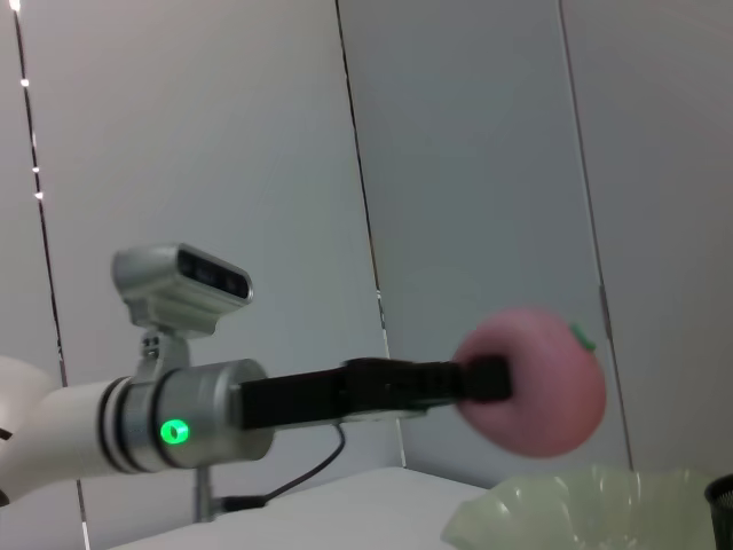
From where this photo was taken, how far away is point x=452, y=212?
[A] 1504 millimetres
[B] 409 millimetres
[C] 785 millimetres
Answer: C
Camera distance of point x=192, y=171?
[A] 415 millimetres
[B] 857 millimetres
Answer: B
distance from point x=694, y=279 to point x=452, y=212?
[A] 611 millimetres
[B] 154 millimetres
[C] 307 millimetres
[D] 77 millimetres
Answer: C
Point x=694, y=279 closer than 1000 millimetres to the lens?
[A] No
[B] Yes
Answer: B
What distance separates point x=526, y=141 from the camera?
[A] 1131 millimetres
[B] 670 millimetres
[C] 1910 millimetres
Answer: B
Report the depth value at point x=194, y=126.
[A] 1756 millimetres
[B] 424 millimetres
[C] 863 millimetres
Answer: C
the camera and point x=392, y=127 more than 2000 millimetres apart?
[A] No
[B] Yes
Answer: A
